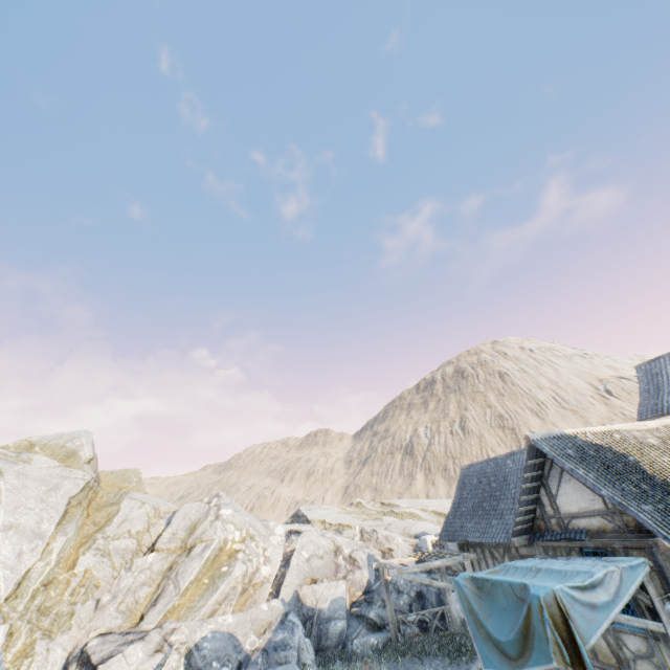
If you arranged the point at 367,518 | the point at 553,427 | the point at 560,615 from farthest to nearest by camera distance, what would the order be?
the point at 553,427
the point at 367,518
the point at 560,615

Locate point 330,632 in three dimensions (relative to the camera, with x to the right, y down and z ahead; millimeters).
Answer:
(-215, 13614, 15312)

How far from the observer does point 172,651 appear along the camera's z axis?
12664 millimetres

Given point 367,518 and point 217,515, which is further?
point 367,518

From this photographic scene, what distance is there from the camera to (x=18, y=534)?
14.9m

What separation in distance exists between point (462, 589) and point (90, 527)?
19.5 meters

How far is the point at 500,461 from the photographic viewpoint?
50.6 ft

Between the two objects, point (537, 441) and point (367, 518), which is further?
point (367, 518)

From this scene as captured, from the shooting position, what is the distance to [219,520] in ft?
61.4

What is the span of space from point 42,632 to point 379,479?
70.5 m

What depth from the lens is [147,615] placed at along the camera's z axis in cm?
1419

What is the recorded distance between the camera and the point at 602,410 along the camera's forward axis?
65875mm

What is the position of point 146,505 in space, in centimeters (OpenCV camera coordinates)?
(-1176, 1058, 2084)

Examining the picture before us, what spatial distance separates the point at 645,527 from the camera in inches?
334

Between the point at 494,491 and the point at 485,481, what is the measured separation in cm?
93

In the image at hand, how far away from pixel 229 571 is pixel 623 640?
49.3ft

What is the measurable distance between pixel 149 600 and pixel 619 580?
17.9m

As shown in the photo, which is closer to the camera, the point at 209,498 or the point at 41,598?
the point at 41,598

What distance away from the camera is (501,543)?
510 inches

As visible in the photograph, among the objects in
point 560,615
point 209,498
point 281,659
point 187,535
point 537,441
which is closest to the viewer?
point 560,615

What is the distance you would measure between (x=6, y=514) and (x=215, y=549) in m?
9.40

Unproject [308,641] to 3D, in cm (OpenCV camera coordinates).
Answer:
(-105, 1208, 1322)

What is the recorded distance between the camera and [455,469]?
65.9 metres
